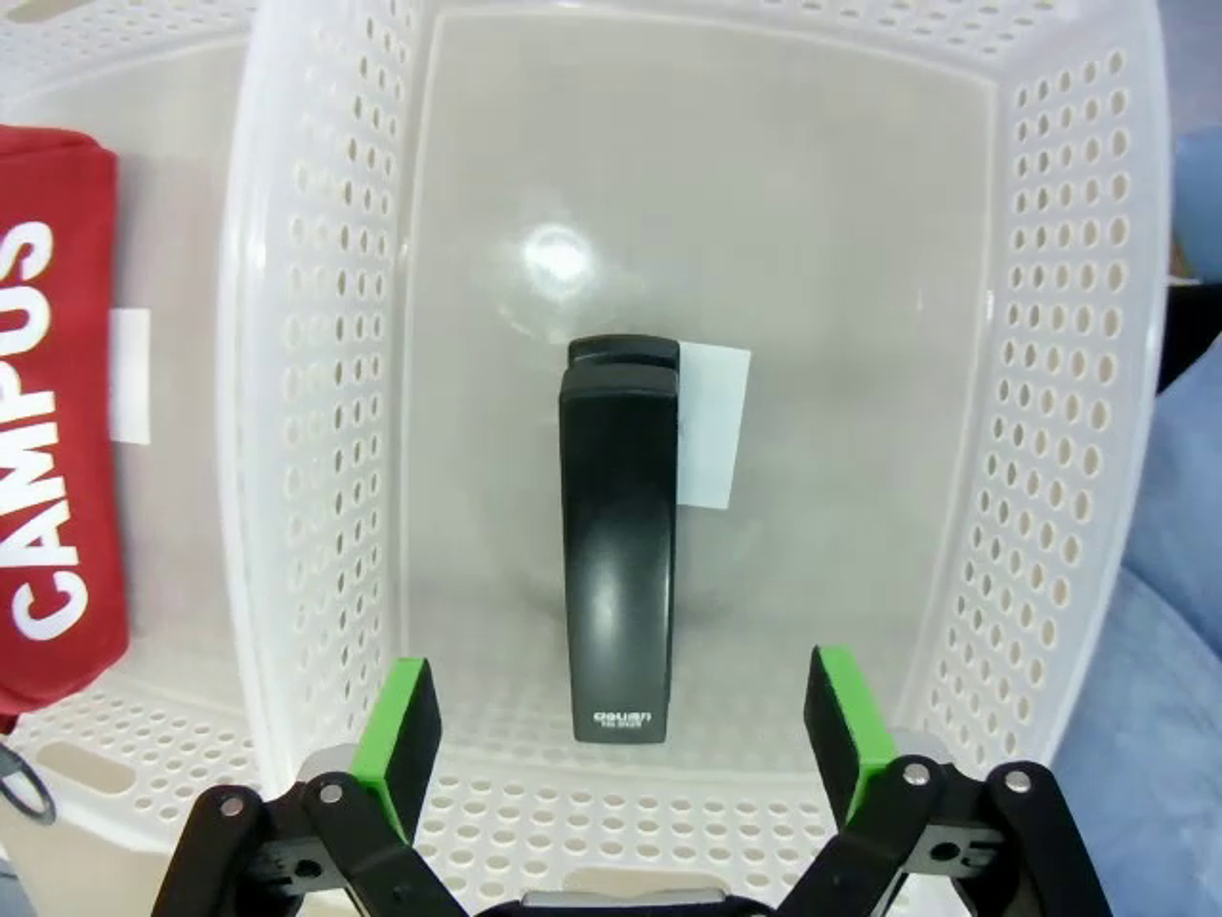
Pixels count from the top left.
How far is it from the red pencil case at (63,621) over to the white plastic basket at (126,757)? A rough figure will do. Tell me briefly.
6 centimetres
